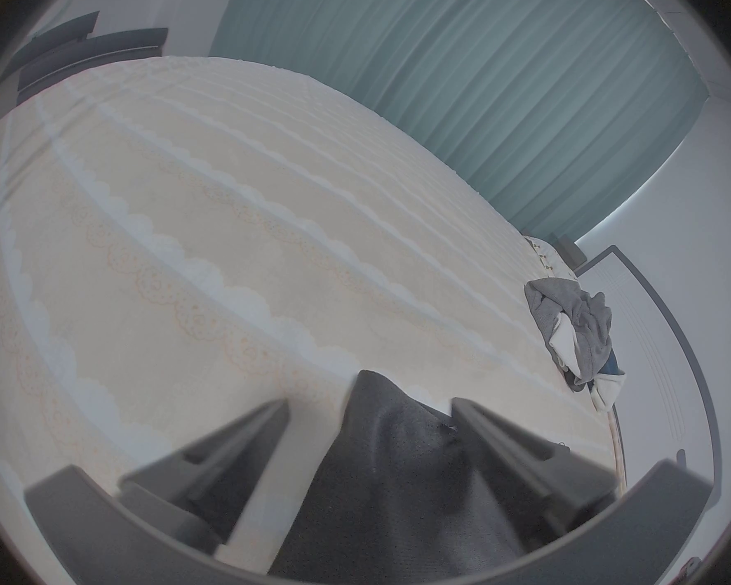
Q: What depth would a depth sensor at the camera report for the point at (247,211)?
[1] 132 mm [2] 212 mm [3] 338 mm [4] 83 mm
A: 1
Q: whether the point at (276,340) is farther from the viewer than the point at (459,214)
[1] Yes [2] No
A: 2
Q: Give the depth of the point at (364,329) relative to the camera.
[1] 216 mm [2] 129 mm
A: 2
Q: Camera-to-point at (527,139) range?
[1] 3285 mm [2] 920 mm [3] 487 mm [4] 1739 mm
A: 2
